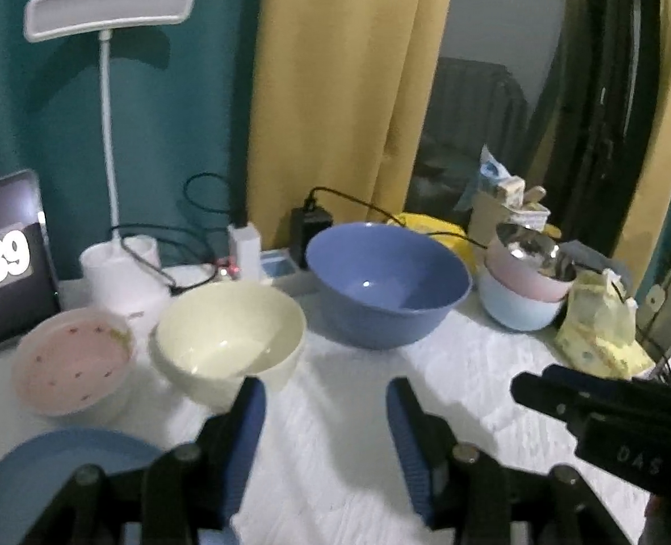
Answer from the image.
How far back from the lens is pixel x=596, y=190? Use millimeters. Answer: around 852mm
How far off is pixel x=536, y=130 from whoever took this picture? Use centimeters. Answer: around 106.6cm
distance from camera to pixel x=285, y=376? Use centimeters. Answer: around 25.0cm
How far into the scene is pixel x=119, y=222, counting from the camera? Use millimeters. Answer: around 337mm
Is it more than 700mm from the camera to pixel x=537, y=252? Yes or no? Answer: no
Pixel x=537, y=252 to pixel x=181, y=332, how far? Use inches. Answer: around 16.3in
